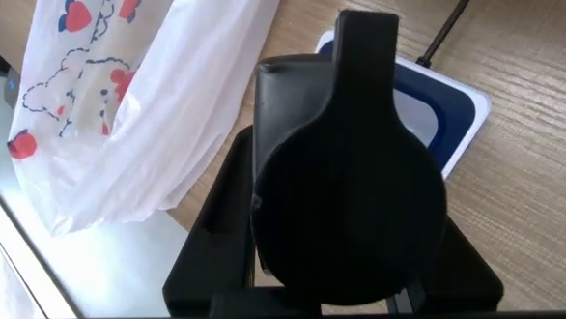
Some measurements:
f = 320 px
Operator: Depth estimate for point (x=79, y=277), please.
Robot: about 153.3 cm
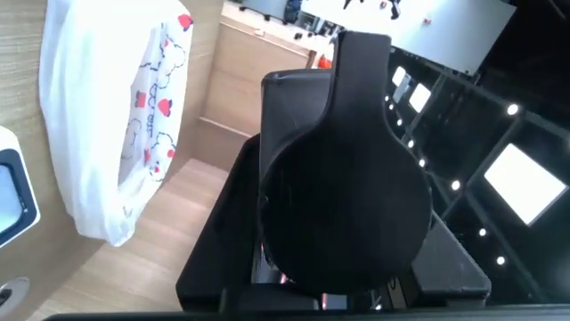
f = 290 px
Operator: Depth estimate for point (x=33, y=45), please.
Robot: about 29.7 cm
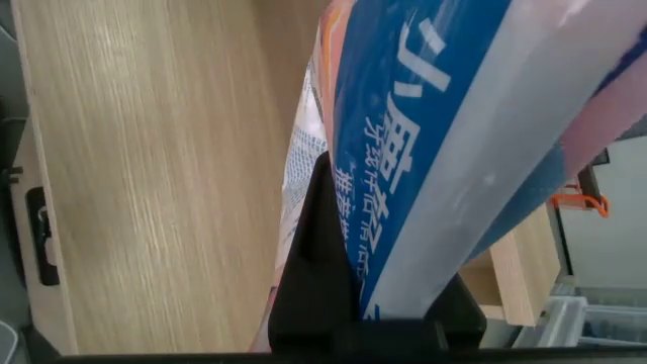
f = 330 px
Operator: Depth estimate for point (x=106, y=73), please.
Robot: about 32.5 cm
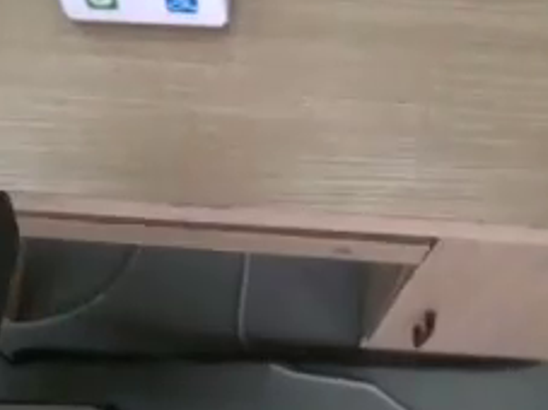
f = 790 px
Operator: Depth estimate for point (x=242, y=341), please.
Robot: about 110.6 cm
